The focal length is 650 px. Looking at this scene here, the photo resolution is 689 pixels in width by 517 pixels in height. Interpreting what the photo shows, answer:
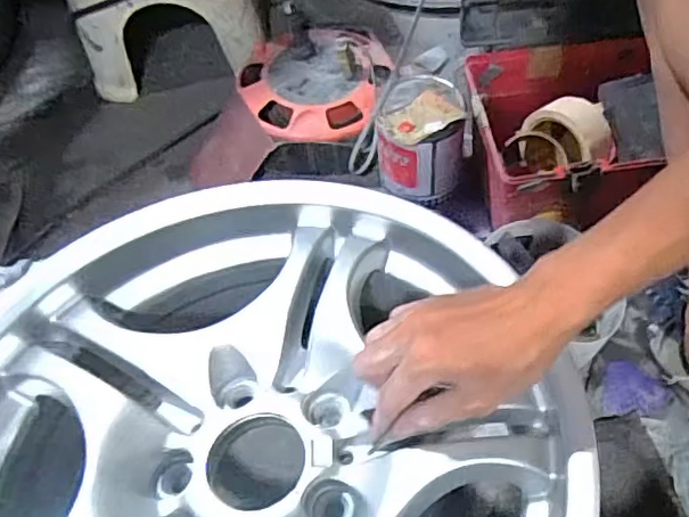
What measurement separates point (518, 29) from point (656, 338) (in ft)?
1.277

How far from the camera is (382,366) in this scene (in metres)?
0.428

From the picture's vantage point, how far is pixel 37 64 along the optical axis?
3.096 feet

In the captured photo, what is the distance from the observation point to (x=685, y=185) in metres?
0.363

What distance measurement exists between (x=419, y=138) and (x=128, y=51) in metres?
0.425

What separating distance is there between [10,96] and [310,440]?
676 millimetres

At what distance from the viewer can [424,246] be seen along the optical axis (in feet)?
1.823

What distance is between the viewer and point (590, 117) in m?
0.707

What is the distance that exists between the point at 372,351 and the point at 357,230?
0.169m

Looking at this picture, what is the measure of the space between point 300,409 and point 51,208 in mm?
485

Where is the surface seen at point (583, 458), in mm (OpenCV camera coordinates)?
(161, 135, 418)

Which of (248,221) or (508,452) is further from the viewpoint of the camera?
(248,221)

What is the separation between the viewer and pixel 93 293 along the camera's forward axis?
57.6cm

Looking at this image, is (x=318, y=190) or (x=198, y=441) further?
(x=318, y=190)

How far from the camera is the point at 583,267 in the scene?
1.238ft

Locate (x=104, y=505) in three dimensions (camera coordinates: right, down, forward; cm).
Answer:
(-15.0, 16.0, 46.4)

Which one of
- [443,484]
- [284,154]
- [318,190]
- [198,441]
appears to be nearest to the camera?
[443,484]

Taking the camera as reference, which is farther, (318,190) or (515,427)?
(318,190)

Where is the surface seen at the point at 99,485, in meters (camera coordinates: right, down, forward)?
(-0.154, 0.149, 0.469)

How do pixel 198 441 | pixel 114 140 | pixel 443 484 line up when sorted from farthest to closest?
pixel 114 140 > pixel 198 441 > pixel 443 484

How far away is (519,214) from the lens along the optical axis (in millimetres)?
695

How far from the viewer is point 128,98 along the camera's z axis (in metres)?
0.935

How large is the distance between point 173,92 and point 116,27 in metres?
0.110
